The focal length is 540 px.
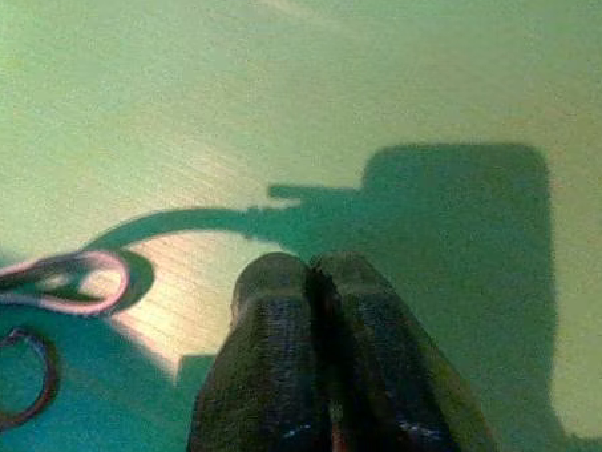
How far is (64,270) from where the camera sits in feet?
0.39

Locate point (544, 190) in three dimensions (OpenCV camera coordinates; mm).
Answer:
(56, -8, 129)

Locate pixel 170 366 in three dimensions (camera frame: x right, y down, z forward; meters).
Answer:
(-0.029, 0.031, 0.118)

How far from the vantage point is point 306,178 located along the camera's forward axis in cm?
12.5

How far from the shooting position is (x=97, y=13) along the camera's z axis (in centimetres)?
12.8

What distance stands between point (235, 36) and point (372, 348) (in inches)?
3.59

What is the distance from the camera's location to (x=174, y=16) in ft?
0.43

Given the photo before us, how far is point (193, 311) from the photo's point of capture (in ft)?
0.39

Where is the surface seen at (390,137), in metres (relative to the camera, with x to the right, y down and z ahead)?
(0.021, -0.021, 0.128)

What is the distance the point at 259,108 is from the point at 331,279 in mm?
56

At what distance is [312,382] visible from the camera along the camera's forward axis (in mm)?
63

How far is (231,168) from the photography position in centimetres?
12.3

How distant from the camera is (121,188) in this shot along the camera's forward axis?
12.0 cm

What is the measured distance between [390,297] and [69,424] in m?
0.08

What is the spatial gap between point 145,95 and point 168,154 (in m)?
0.02

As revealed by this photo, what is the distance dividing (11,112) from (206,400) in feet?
0.30

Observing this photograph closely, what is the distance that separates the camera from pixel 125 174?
0.12m

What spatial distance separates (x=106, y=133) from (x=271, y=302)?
2.76 inches
